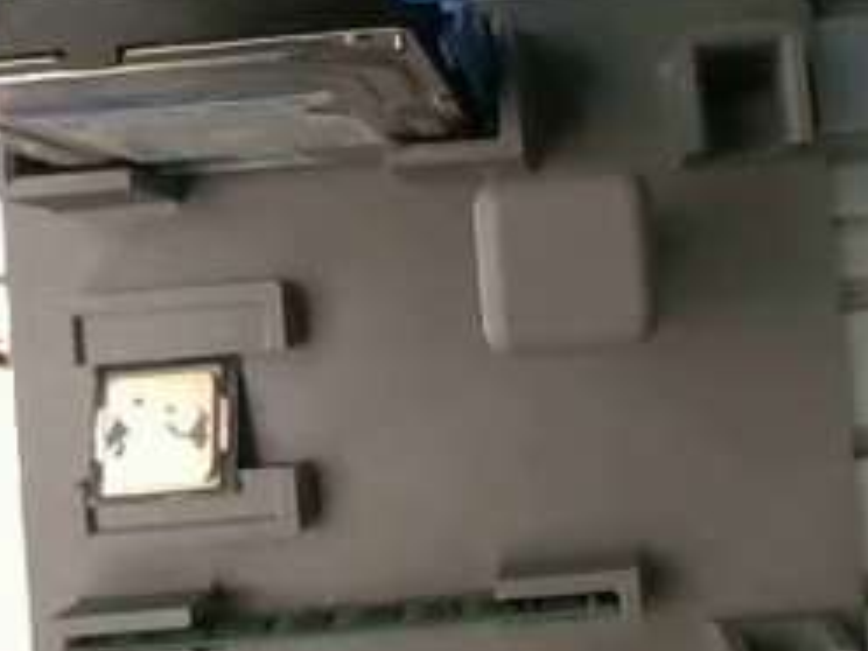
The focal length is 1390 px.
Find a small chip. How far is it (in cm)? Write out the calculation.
Location: (166, 414)
Edge pixels: (96, 430), (229, 430)
Size in the image = 229 - 96 = 133 px
Physical size ≈ 3.4 cm
Depth = focal length * physical size / size in the image = 1390 * 3.4 / 133 = 35.5 cm
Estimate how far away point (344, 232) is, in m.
0.364
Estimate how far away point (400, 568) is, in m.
0.362
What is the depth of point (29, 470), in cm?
36.1
